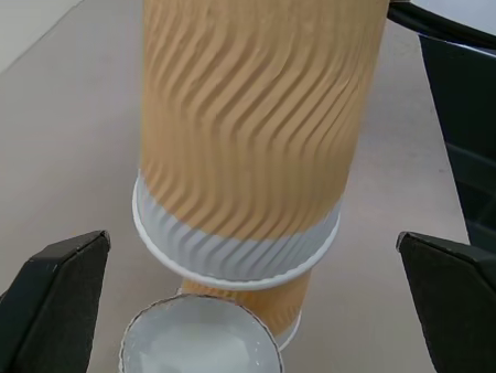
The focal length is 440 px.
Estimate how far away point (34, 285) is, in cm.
7.0
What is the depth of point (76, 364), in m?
0.081
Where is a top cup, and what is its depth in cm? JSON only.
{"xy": [262, 41], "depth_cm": 8.6}
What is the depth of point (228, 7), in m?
0.084
